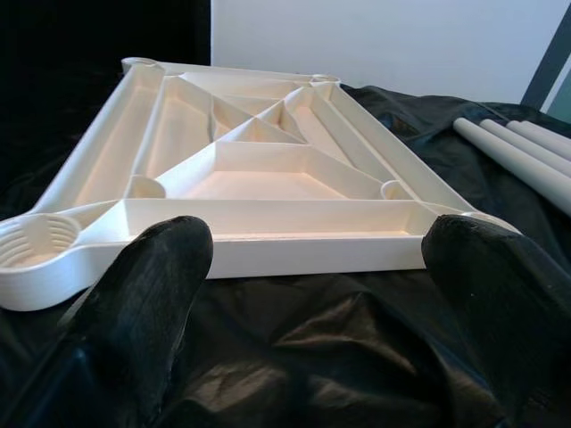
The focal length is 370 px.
Check if the spot at pixel <519, 370> is closer to camera than the spot at pixel <435, 135>. Return a boolean. -> True
What depth does the camera see the spot at pixel <48, 235> at? -> 18.9 centimetres.
what is distance of the spot at pixel <89, 228> to the camera -> 18.9 centimetres.
The spot at pixel <384, 314> and the spot at pixel <435, 135>: distance? -> 40.7 centimetres.
